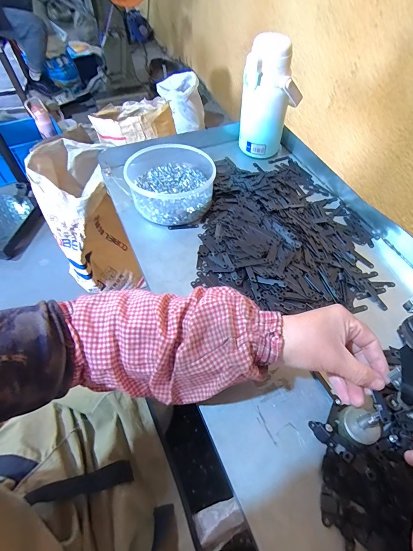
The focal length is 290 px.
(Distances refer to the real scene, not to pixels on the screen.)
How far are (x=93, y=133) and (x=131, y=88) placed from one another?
1141 mm

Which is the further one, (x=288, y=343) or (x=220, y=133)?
(x=220, y=133)

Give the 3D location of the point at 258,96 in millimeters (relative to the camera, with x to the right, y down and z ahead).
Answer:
(102, -333, 554)

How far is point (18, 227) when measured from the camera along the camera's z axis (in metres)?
1.65

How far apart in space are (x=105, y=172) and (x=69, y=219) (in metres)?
0.50

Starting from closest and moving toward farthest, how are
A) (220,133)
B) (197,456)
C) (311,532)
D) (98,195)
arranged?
(311,532) < (220,133) < (197,456) < (98,195)

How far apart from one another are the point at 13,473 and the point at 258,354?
1.277 feet

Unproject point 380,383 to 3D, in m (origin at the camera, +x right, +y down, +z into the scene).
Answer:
(0.169, 0.105, 0.268)

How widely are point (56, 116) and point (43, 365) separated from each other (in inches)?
103.79

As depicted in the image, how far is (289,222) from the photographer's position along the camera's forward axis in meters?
0.49

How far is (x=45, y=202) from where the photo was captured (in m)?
1.03

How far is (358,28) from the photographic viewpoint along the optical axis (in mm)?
1214

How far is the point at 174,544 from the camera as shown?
1.384 ft

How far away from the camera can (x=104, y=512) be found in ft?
1.36

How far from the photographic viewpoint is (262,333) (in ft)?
0.92

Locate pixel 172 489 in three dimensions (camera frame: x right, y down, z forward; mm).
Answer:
(-55, 361, 491)

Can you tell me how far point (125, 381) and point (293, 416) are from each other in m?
0.19

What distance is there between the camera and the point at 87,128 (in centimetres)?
157.6

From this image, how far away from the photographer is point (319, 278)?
0.42 meters

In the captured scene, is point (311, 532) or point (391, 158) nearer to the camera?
point (311, 532)

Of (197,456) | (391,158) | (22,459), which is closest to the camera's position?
(22,459)

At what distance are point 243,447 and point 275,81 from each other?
0.58 m

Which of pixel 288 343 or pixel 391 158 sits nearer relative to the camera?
pixel 288 343
